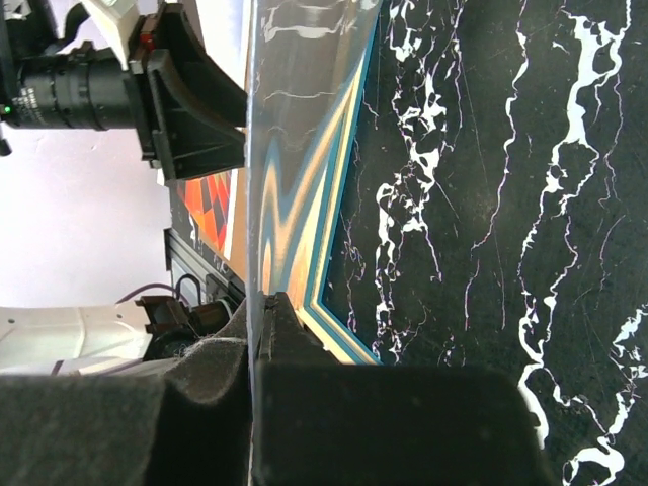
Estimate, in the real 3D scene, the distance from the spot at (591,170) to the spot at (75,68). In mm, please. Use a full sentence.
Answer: The estimated distance from the spot at (75,68) to the spot at (591,170) is 327 mm.
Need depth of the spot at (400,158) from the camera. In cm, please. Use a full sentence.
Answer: The spot at (400,158) sits 34.6 cm from the camera.
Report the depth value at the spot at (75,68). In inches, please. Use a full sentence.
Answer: The estimated depth of the spot at (75,68) from the camera is 11.4 in.
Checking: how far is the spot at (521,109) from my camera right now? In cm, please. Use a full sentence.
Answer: The camera sees the spot at (521,109) at a depth of 26.6 cm.
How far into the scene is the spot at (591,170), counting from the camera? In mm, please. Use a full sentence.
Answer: Along the camera's viewing axis, the spot at (591,170) is 242 mm out.
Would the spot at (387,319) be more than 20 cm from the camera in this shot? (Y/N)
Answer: Y.
